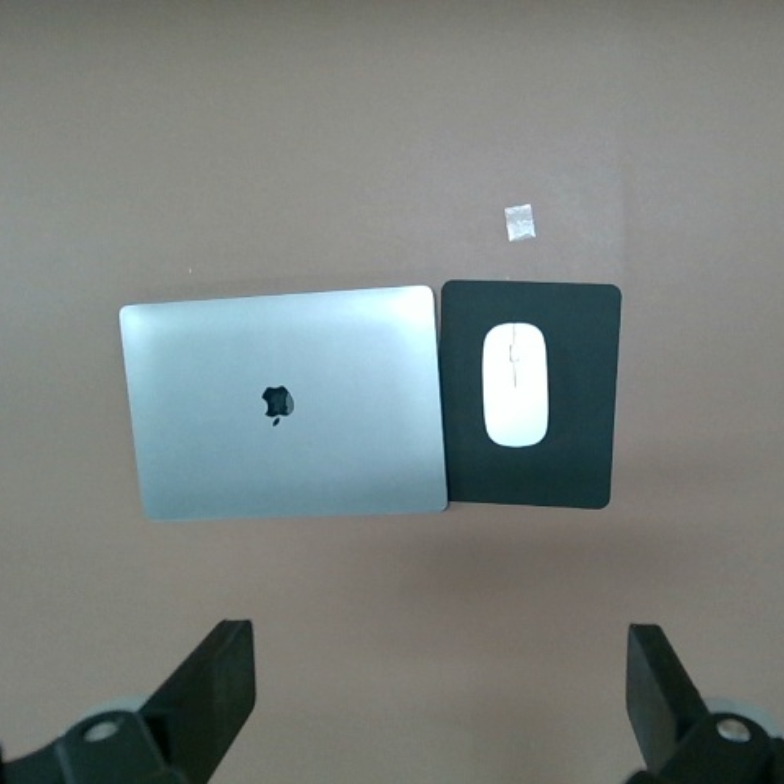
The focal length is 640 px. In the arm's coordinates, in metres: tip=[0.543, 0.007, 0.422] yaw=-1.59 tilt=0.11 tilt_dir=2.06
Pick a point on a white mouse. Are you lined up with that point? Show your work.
White mouse: at (515, 383)
Spot straight below the gripper: (514, 401)
Error right in the picture ≈ 0.001 m
Error up in the picture ≈ 0.017 m
Picture right, in the arm's axes = (cos(yaw), sin(yaw)) = (cos(-1.59), sin(-1.59)) = (-0.019, -1.000)
Picture up, in the arm's axes = (-sin(yaw), cos(yaw)) = (1.000, -0.019)
Move = error right × picture right + error up × picture up = 0.001 × (-0.019, -1.000) + 0.017 × (1.000, -0.019) = (0.017, -0.001) m
New position = tip + move = (0.543, 0.007) + (0.017, -0.001) = (0.560, 0.006) m
Distance to move = √(0.017² + (-0.001)²) = 0.017 m
Lined up (within 0.02 m)? 0.017 < 0.02, so yes
